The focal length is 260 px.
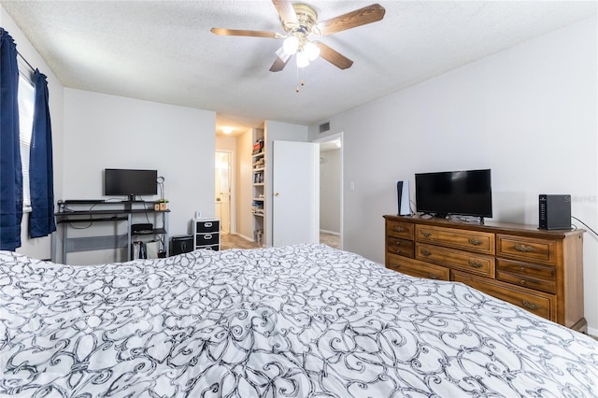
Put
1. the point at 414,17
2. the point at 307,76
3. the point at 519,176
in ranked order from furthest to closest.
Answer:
the point at 307,76 > the point at 519,176 > the point at 414,17

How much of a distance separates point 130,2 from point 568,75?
3441 mm

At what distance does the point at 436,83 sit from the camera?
3.04 m

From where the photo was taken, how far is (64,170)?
3523mm

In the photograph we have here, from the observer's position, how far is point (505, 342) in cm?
76

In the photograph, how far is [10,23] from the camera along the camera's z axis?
2.05m

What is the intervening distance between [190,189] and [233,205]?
233cm

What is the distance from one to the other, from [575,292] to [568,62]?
5.97 feet

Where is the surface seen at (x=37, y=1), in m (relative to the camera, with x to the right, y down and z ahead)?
(-1.88, -1.42, 1.88)

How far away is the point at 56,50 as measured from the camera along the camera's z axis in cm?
255

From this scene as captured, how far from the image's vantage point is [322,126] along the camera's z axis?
4969 mm

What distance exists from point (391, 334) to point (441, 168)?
271cm

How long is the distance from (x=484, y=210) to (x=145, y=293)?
269 cm

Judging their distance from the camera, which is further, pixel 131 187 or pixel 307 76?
pixel 131 187

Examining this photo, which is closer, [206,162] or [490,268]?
[490,268]

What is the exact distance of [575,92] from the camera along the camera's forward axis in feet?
6.86

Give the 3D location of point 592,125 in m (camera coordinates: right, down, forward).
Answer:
(2.26, -0.56, 2.01)

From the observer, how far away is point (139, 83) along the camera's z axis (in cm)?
329

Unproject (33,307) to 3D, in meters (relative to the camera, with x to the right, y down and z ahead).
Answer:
(-1.08, 0.44, 1.06)

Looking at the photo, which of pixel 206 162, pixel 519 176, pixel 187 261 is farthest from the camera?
pixel 206 162

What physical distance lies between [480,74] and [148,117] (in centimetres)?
433

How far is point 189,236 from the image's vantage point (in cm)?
399
